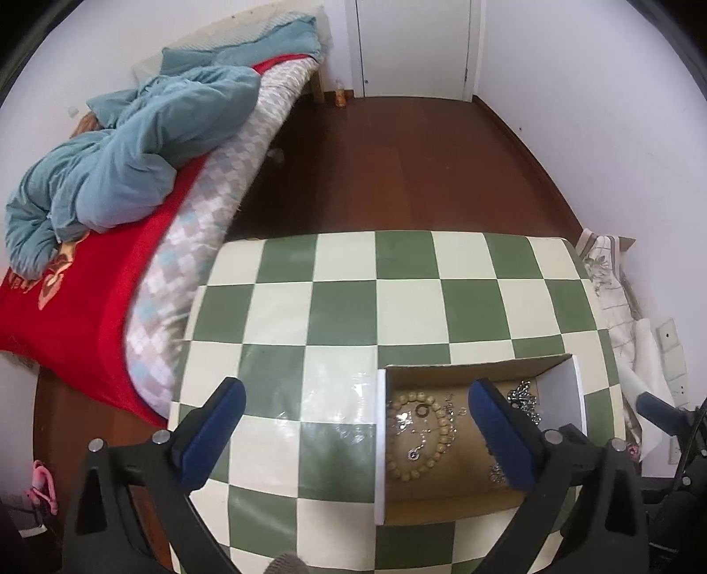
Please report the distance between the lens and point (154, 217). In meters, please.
0.365 m
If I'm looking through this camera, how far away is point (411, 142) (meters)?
1.292 m
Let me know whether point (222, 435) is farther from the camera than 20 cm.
no
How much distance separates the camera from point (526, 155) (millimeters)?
1152 mm
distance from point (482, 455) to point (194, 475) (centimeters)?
25.5 cm
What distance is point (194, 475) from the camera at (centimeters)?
6.1 cm
